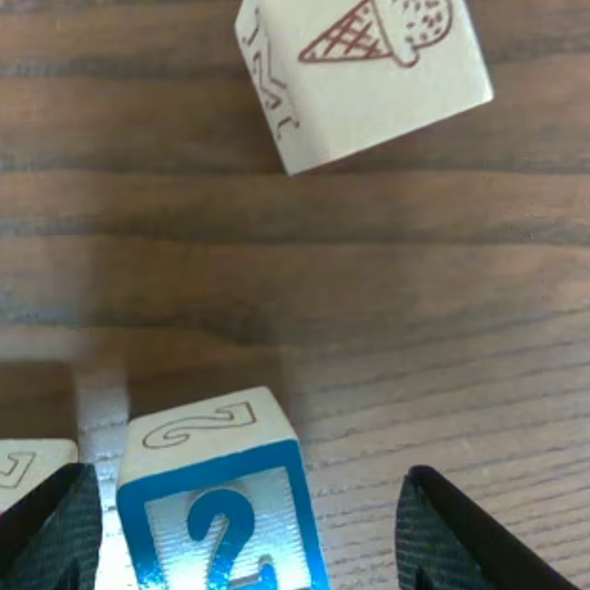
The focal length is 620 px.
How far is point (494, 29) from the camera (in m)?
0.123
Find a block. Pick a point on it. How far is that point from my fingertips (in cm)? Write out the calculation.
Where the fingertips would meet: at (238, 497), depth ≈ 9.5 cm
Block: at (215, 513), depth ≈ 9.3 cm
Forward = object depth - fingertip depth = 9.3 - 9.5 = -0.2 cm
Right of the fingertips ≈ -0.3 cm
Down from the fingertips ≈ 0.2 cm
Straight-line distance = sqrt(forward^2 + right^2 + down^2) = sqrt((-0.2)^2 + (-0.3)^2 + 0.2^2) = 0.4 cm
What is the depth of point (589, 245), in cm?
13.0
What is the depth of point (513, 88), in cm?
12.5
